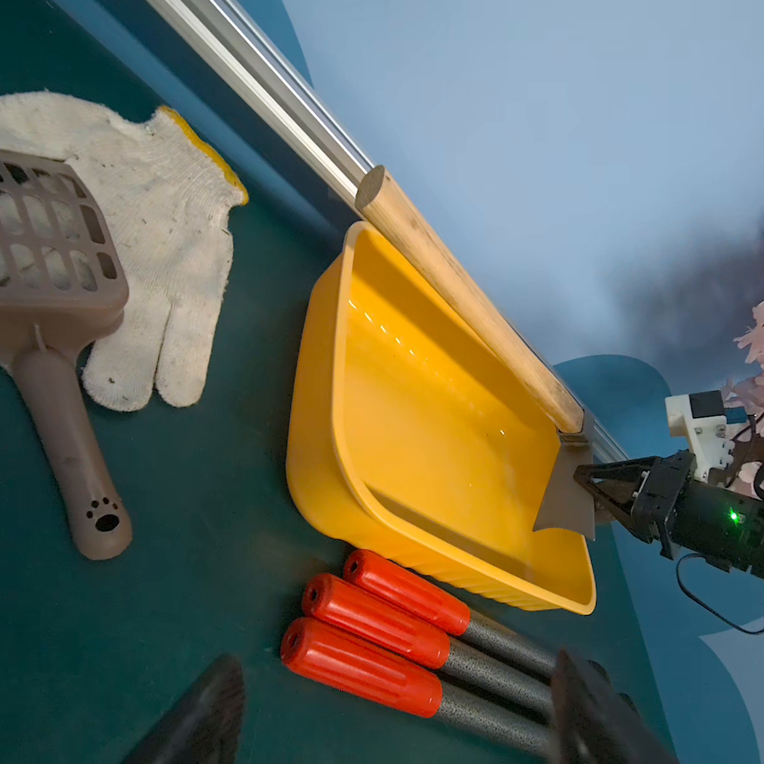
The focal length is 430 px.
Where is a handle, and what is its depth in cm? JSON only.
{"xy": [42, 370], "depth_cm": 18.0}
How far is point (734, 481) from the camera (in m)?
0.462
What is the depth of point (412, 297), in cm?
39.3
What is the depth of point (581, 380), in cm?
60.7
